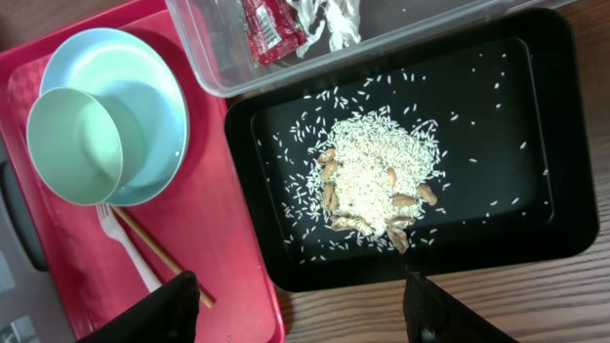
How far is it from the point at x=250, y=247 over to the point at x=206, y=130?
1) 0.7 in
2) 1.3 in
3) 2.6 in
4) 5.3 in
4
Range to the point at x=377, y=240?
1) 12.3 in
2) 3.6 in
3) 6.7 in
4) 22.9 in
1
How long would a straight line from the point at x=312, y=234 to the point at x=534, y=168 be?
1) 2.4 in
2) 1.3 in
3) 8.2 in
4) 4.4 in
3
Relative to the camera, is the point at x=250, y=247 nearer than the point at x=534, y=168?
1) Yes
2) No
2
